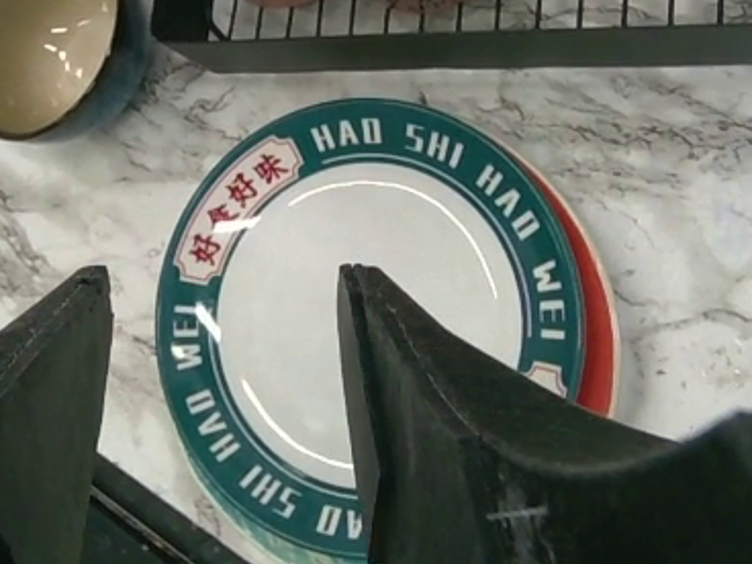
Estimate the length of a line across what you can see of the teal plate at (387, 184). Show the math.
Real span ≈ 20.0 cm
Opposite edges: (183, 441), (529, 178)
Span in pixels = √((529 − 183)² + (441 − 178)²) = 435 px
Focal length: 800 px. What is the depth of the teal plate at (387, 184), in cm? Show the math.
Distance from the camera = focal length × real span / span in pixels = 800 × 20.0 / 435 = 36.8 cm
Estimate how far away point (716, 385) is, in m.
0.31
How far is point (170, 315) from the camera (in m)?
0.40
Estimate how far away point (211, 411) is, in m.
0.39
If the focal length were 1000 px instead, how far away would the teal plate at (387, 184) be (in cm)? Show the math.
Distance from the camera = focal length × real span / span in pixels = 1000 × 20.0 / 435 = 46.0 cm
